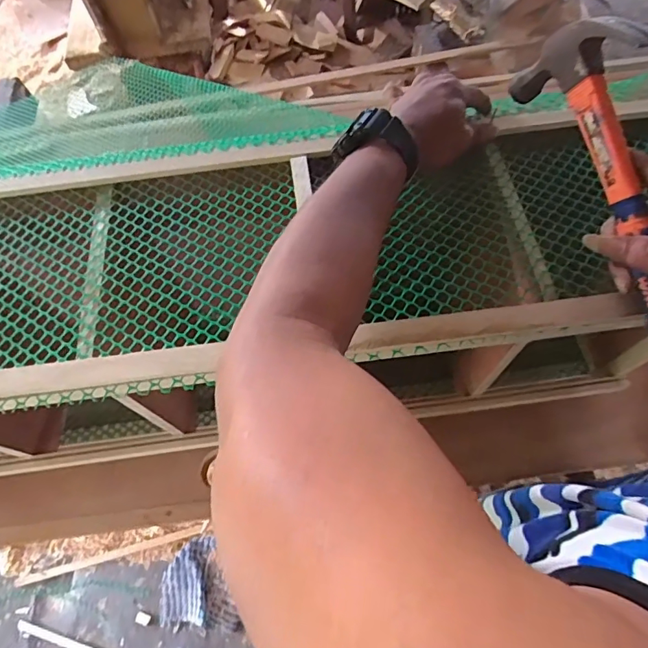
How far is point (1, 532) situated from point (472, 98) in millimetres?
849

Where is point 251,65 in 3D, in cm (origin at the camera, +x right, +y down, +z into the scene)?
(-33.9, -120.4, 209.3)

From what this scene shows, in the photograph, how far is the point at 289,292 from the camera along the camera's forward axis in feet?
0.92

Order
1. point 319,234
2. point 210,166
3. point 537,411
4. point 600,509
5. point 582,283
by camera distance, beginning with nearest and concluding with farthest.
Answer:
point 600,509 < point 319,234 < point 582,283 < point 210,166 < point 537,411

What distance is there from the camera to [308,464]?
0.609 feet

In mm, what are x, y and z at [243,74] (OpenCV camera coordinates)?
(-369, -1152, 2078)

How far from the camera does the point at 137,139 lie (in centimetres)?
98.5

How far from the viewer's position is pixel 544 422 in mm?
708

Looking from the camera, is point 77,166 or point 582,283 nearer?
point 582,283

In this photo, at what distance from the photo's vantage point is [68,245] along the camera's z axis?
18.27 inches

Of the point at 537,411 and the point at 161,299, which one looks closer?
the point at 161,299

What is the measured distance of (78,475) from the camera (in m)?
0.72

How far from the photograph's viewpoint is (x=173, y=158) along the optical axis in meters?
0.50

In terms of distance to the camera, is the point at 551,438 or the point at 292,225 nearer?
the point at 292,225

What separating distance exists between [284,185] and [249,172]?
0.04 metres

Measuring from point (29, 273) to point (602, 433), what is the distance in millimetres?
764

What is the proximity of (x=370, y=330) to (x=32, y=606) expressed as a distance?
1662 millimetres

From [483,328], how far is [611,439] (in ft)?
1.47

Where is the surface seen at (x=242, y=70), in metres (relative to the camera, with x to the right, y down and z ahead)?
(-0.378, -1.169, 2.076)

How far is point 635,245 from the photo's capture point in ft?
1.18

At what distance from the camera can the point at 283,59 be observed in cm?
212.8

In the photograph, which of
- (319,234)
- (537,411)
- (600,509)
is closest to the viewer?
(600,509)

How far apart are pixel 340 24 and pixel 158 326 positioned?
254.5 centimetres
